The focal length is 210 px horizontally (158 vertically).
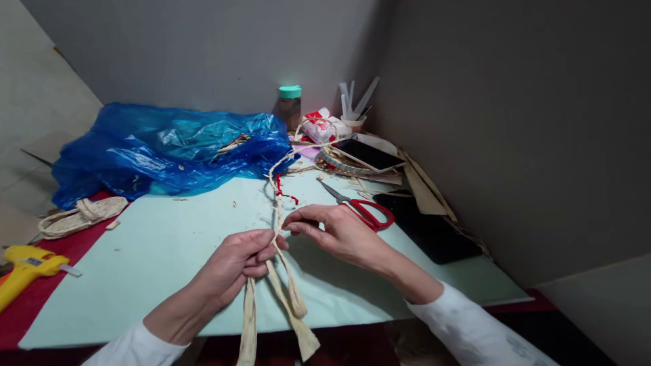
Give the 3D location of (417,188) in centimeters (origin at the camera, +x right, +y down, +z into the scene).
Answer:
(16.3, 0.9, 43.6)

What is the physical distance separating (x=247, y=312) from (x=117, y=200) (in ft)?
1.172

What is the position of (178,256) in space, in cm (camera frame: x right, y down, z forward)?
(-22.6, 15.1, 30.0)

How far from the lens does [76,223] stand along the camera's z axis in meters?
0.297

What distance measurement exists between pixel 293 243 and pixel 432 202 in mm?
255

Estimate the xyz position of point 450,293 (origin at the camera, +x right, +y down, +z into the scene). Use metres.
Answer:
(0.112, 0.135, 0.242)

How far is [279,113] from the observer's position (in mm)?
587

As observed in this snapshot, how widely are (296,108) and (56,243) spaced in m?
0.624

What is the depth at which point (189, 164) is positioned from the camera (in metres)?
0.408

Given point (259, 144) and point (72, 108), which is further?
point (72, 108)

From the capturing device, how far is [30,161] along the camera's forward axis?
0.869 meters

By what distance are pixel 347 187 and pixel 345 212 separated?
0.200 m

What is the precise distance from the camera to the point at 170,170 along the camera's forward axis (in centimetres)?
37.3

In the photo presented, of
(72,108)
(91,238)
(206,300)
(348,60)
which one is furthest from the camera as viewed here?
(72,108)

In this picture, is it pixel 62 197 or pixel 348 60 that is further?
pixel 348 60

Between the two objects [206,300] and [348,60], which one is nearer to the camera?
[206,300]

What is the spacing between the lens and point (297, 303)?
251 mm

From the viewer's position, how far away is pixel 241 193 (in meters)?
0.407

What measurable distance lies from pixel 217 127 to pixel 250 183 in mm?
199

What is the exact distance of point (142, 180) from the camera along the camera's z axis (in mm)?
381

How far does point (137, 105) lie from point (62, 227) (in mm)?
423

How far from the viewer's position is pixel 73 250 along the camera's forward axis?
269 mm

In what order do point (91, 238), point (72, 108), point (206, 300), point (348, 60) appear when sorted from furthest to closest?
1. point (72, 108)
2. point (348, 60)
3. point (91, 238)
4. point (206, 300)
